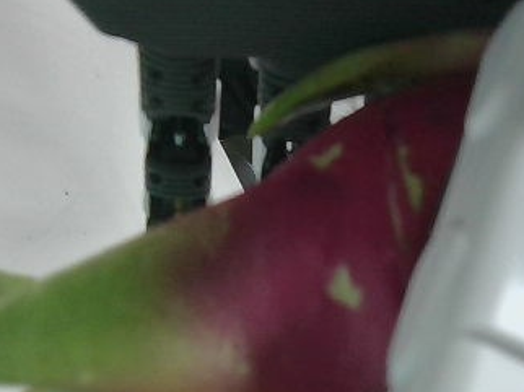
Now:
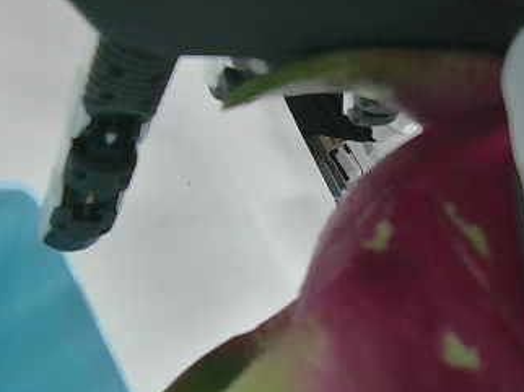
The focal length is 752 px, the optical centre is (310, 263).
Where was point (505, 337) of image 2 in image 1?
moved
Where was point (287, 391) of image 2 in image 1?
moved
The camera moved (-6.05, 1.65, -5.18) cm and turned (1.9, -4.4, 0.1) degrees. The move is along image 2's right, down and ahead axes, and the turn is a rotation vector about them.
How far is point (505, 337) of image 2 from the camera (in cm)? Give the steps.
Same point in image 1: it moved, so can't triangulate
Estimated depth ~ 9.3 cm
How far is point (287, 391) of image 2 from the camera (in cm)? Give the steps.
Same point in image 1: it moved, so can't triangulate
Estimated depth ~ 10.0 cm
